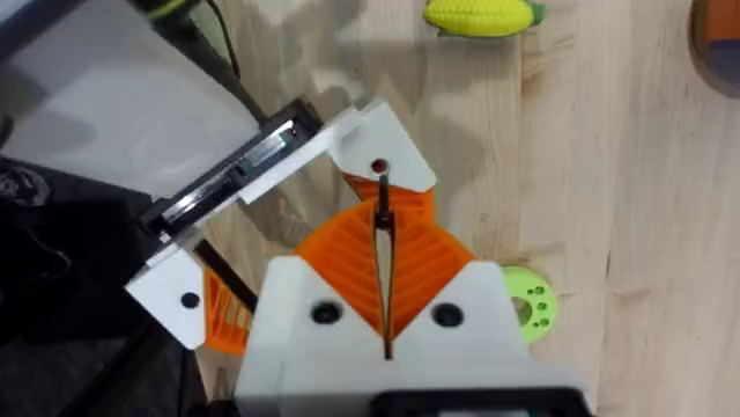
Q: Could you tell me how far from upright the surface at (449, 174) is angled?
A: Roughly 90 deg.
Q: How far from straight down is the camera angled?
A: Roughly 20 deg.
